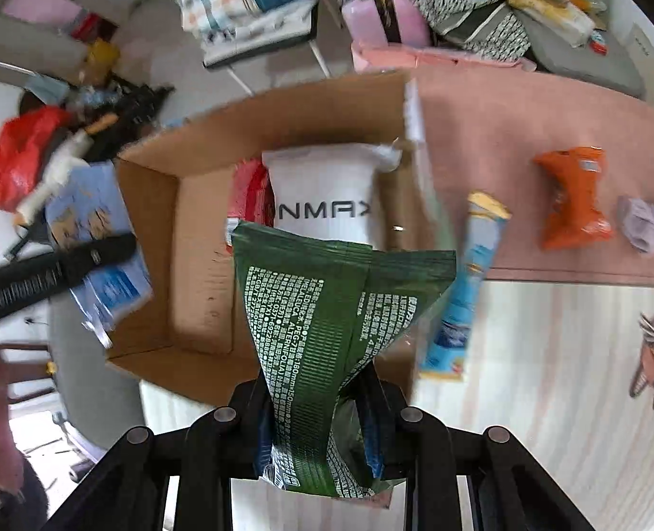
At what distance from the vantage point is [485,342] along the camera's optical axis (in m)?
0.24

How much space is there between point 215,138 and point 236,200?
0.07 metres

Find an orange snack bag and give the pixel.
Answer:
[574,197]

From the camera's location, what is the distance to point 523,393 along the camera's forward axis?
223mm

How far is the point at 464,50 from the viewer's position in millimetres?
588

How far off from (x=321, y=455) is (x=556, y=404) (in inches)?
11.04

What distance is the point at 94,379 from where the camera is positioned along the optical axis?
35.3cm

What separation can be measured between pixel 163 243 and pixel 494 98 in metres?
0.44

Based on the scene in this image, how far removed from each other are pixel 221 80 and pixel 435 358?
1.69 meters

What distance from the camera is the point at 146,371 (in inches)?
10.11

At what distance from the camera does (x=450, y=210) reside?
0.26 meters

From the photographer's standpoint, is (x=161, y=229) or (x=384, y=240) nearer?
(x=384, y=240)

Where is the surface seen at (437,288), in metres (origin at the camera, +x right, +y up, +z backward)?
(0.036, -0.007, -0.091)

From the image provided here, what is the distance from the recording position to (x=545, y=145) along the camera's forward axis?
223 mm

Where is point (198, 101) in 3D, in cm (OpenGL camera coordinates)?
(-71.4, 94.4, -136.7)

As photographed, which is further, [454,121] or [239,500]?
[239,500]

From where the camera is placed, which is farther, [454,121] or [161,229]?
[161,229]

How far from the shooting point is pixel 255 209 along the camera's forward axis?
283mm

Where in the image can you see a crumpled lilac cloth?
[650,224]
